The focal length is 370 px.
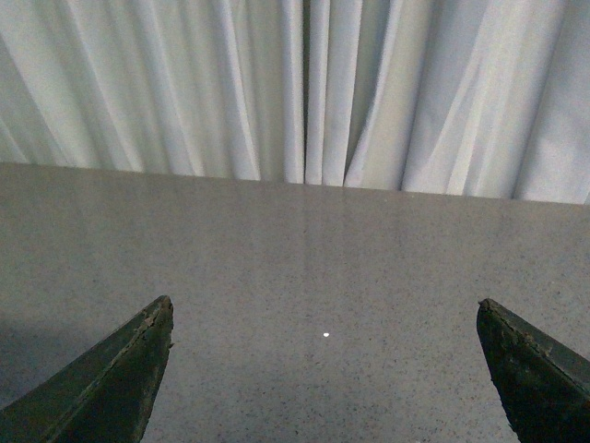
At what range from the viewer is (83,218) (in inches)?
24.28

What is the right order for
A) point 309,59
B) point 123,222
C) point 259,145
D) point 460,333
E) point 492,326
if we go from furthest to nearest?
1. point 259,145
2. point 123,222
3. point 309,59
4. point 460,333
5. point 492,326

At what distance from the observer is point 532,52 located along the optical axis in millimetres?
500

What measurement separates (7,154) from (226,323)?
0.76m

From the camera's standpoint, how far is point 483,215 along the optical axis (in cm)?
56.8

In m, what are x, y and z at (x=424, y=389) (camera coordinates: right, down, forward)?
(0.117, 0.147, 0.329)

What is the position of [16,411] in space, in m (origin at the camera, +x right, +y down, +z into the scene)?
(-0.046, 0.031, 0.061)

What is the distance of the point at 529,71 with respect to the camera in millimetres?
514

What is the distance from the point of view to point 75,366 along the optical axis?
0.07 metres

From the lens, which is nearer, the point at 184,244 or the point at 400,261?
the point at 400,261

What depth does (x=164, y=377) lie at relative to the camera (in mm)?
354

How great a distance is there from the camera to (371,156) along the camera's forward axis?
634 mm

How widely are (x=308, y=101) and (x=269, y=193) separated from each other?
0.576ft

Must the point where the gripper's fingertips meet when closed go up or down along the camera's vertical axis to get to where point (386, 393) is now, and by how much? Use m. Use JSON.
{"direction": "down", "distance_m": 0.128}

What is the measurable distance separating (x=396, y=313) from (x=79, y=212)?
1.803 ft

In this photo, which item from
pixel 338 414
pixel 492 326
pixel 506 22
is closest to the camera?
pixel 492 326

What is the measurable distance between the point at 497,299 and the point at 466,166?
0.26 metres

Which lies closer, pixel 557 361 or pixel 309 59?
pixel 557 361

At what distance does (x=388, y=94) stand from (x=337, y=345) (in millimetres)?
391

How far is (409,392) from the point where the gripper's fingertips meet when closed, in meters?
0.28

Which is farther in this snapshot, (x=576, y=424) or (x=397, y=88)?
(x=397, y=88)

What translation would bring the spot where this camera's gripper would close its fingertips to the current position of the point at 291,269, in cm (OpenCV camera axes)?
(-1.2, 3.4, 38.3)

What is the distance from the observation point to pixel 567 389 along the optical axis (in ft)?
0.23

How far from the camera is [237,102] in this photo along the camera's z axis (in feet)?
2.06

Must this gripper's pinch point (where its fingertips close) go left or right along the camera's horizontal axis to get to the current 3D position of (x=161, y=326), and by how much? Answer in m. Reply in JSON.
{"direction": "left", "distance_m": 0.041}

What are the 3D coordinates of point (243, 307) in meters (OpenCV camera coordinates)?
(-0.060, 0.096, 0.429)

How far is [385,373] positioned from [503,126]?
434 millimetres
